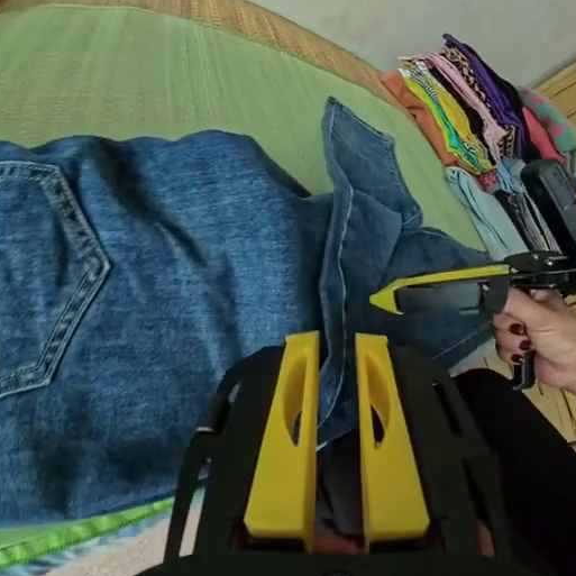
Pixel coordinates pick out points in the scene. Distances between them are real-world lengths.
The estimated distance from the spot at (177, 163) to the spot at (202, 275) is 13.7 cm.
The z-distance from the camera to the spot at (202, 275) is 34.4 cm.
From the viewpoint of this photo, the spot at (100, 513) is 20.5 cm away.
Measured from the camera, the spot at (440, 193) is 105.0 cm away.
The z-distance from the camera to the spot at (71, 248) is 27.7 cm.
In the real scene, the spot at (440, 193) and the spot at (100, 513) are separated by 123.2 cm, point to point.
